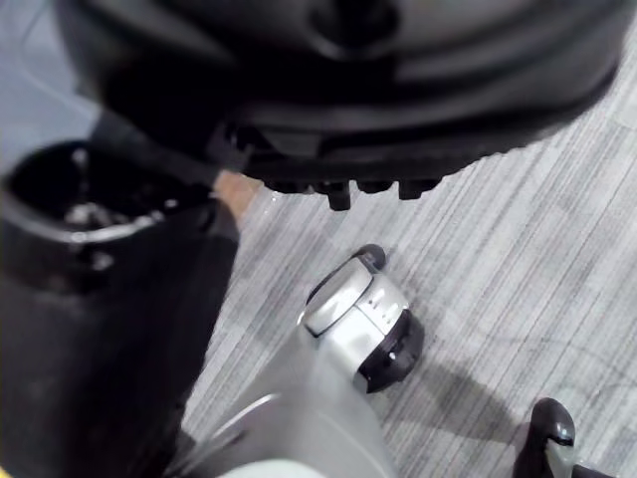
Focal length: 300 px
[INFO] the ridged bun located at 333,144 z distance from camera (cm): No ridged bun in view.
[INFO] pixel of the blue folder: No blue folder in this image.
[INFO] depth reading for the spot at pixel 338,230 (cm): 65.1
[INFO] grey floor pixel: 518,249
